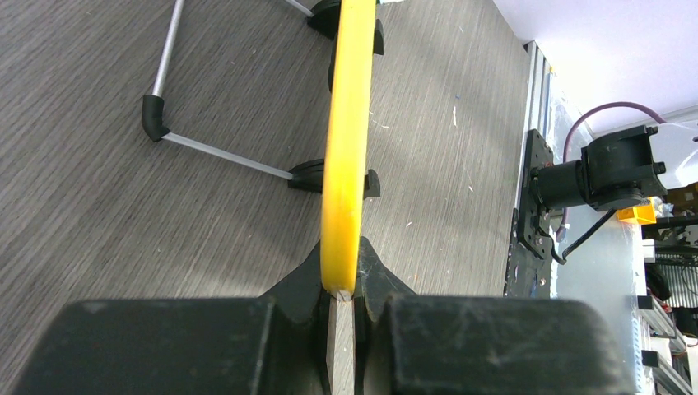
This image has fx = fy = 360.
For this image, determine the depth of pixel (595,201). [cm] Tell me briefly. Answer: In this image, the depth of pixel (595,201) is roughly 44.2 centimetres.
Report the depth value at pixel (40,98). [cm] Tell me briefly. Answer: The estimated depth of pixel (40,98) from the camera is 17.6 centimetres.
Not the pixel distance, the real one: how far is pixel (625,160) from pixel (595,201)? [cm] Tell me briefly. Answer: Pixel (595,201) lies at a distance from pixel (625,160) of about 5.8 centimetres.
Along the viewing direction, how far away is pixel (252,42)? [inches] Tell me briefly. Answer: From the viewpoint of this photo, pixel (252,42) is 10.3 inches away.
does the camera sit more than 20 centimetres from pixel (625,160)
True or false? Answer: true
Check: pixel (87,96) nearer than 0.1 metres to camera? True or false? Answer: false
